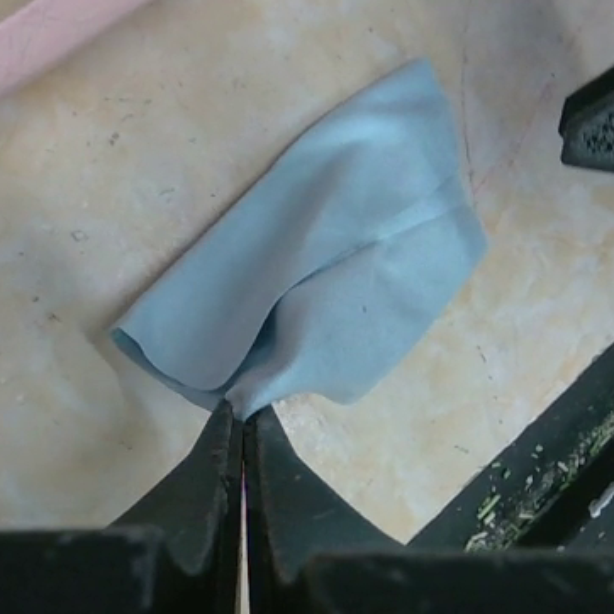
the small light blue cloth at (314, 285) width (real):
6.6 cm
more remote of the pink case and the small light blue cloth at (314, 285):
the small light blue cloth
